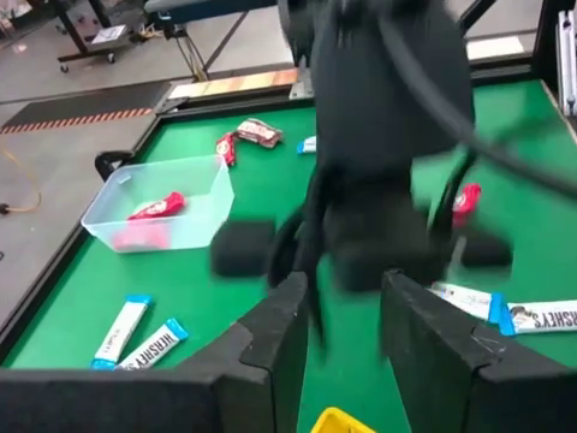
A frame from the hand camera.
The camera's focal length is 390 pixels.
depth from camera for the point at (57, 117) The point at (57, 117) sits 321.7cm from the camera.
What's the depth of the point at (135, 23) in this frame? The point at (135, 23) lies at roughly 413.6cm from the camera.
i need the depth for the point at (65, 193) The estimated depth of the point at (65, 193) from the camera is 237.8cm.
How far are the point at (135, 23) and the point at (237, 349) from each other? The straight-line distance between the point at (135, 23) and the point at (237, 349) is 481.7cm.
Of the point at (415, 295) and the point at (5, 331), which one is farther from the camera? Looking at the point at (5, 331) and the point at (415, 295), the one further back is the point at (5, 331).
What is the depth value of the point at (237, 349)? The point at (237, 349) has a depth from the camera of 6.4cm.
